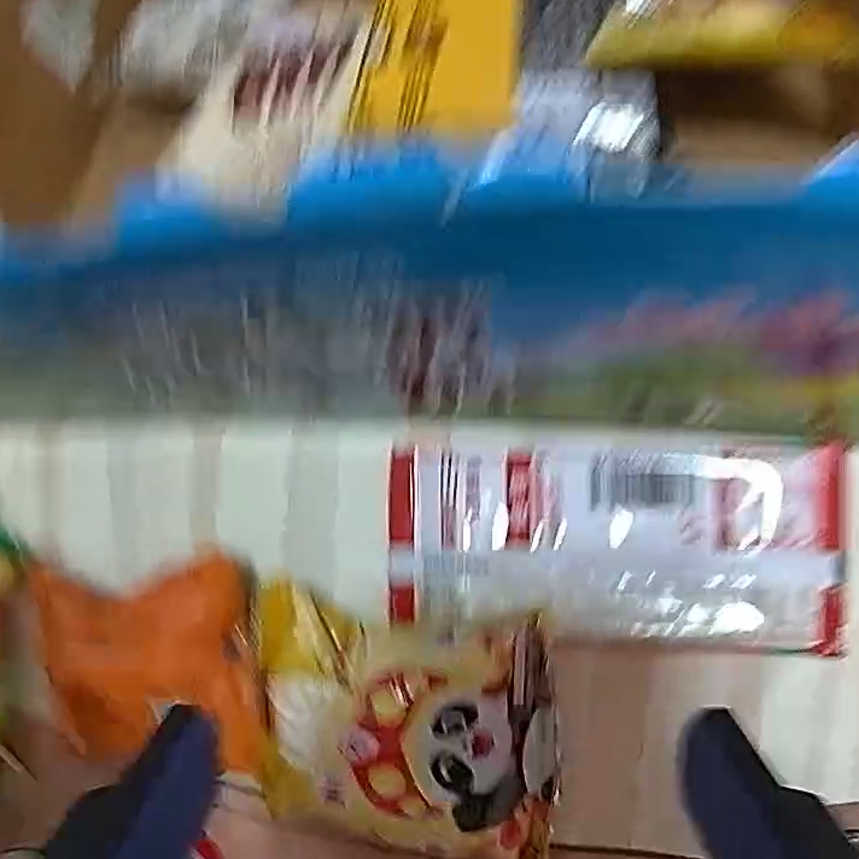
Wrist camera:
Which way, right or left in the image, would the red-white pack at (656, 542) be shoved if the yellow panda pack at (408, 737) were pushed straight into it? right
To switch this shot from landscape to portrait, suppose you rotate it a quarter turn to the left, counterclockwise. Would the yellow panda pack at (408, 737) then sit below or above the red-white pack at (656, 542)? below
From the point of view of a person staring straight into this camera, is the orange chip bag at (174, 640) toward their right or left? right
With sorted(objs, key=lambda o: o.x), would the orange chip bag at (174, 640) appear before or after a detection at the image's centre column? before
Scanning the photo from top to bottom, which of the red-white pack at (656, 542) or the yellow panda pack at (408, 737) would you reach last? the yellow panda pack
